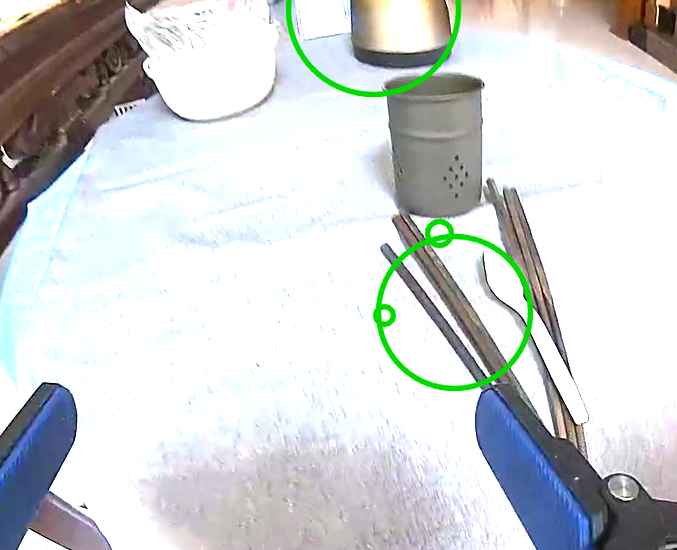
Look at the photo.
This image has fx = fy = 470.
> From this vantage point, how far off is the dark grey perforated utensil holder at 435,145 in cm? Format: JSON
{"result_cm": 34.3}
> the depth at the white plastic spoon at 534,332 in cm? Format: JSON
{"result_cm": 28.8}
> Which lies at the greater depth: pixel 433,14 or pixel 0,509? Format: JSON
{"result": "pixel 433,14"}
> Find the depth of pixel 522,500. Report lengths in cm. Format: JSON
{"result_cm": 8.5}
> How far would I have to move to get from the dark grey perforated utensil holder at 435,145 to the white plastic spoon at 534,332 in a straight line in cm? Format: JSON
{"result_cm": 15.6}
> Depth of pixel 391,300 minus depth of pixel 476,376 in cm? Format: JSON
{"result_cm": 5.1}
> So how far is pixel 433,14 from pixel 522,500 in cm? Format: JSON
{"result_cm": 66.2}
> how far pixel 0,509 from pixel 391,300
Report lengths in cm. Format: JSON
{"result_cm": 29.0}
